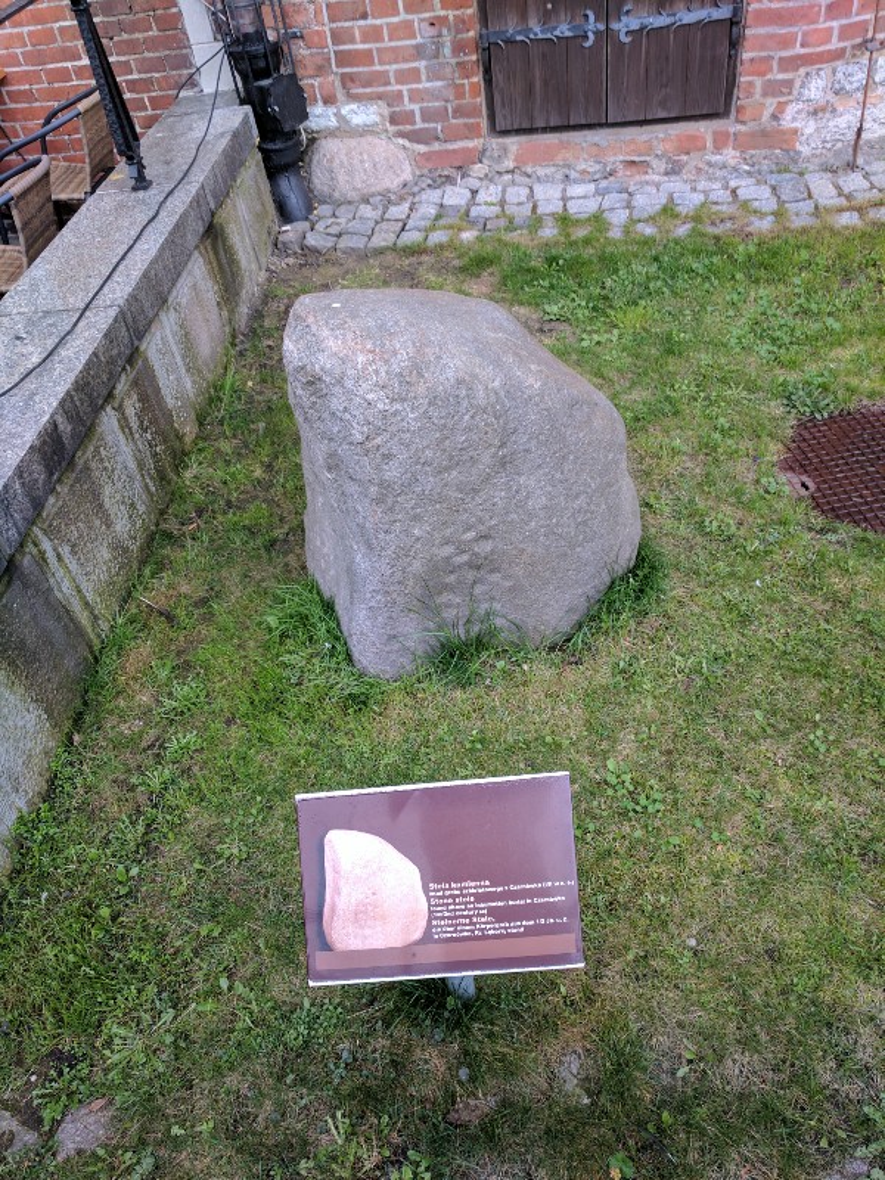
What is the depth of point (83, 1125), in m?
2.443
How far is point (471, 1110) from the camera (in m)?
2.377
